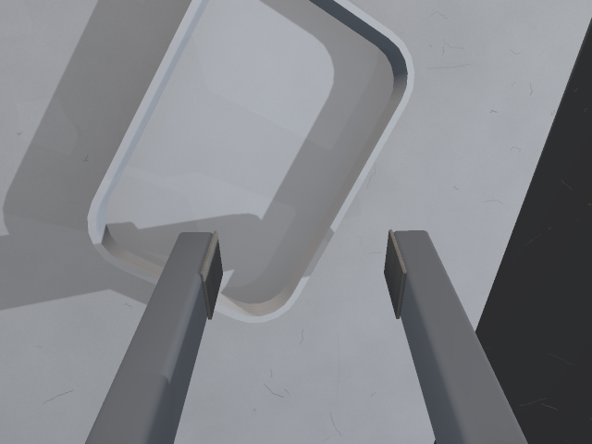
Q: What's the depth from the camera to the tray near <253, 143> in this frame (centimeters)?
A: Its depth is about 16.5 centimeters.
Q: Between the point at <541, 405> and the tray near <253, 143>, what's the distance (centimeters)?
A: ~20.2 centimeters
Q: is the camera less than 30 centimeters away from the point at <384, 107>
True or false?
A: True
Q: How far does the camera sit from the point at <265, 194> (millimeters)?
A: It's about 170 millimeters away.
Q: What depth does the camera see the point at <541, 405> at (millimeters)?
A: That's 221 millimeters.
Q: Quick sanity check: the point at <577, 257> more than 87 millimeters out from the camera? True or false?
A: True
